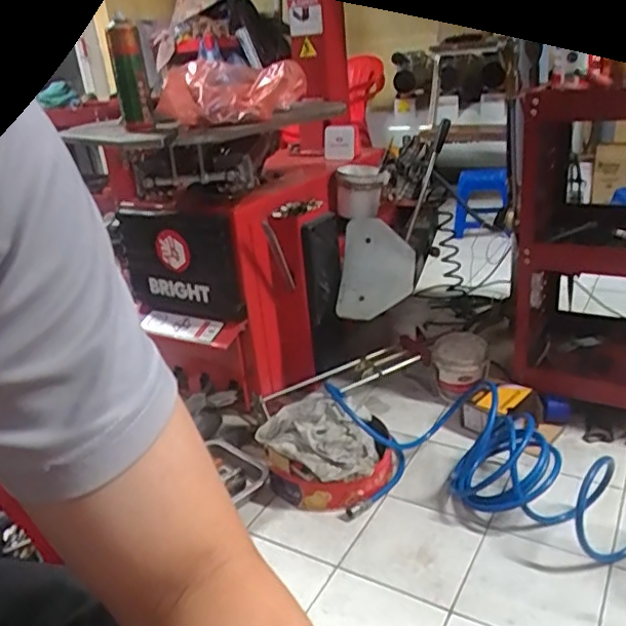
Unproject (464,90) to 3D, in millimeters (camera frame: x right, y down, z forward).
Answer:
(622, -913, 2484)

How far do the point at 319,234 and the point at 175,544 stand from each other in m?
1.043

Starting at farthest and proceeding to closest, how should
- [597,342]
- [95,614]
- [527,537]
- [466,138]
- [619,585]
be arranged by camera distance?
[466,138] > [597,342] > [527,537] > [619,585] > [95,614]

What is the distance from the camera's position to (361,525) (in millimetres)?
1101

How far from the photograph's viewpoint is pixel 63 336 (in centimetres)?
23.8

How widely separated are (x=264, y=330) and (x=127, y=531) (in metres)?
1.068

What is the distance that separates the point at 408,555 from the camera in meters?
1.022

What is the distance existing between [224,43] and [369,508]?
2.137 metres

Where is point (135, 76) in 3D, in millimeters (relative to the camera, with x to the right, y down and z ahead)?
(-323, -431, 1102)

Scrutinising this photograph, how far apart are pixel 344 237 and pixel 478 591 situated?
75.3 cm

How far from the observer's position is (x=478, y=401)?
50.40 inches

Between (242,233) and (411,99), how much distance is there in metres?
1.588

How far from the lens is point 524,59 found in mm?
1056

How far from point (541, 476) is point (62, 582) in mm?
931

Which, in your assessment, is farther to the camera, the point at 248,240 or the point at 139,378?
the point at 248,240

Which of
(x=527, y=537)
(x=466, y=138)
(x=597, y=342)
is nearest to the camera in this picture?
(x=527, y=537)

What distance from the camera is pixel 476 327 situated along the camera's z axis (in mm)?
1679

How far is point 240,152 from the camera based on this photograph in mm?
1163

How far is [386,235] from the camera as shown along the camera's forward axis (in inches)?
51.14

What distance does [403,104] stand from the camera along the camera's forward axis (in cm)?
255.0

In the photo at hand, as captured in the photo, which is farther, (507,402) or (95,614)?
(507,402)

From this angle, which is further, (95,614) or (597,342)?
(597,342)

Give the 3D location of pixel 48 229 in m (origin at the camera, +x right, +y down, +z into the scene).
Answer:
(-0.100, -0.032, 0.229)
